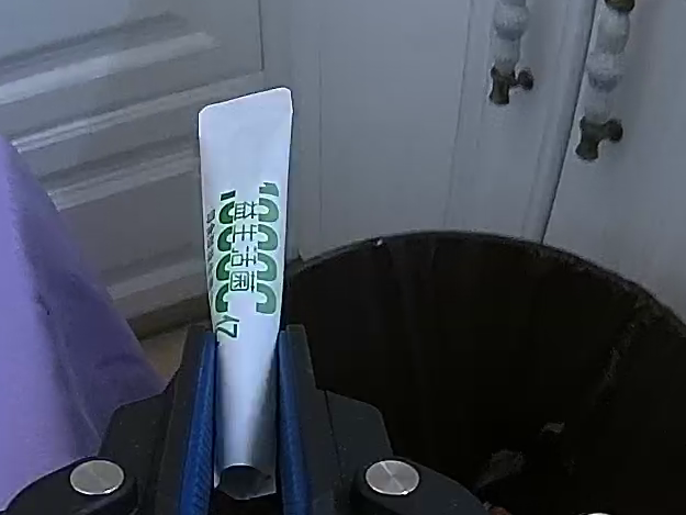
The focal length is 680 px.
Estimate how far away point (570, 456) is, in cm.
33.5
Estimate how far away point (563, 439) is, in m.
0.338
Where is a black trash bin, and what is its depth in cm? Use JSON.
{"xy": [517, 366], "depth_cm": 34.7}
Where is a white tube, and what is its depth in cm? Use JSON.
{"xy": [243, 138], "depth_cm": 15.4}
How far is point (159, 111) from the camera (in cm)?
73.6
